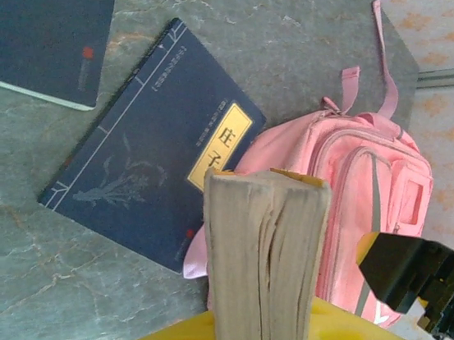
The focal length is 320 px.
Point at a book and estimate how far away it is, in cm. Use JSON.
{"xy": [181, 119], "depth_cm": 28.5}
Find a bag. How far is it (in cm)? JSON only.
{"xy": [374, 168], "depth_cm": 36.8}
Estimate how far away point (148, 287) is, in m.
0.297
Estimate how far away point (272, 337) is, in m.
0.055
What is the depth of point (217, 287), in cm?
5.4
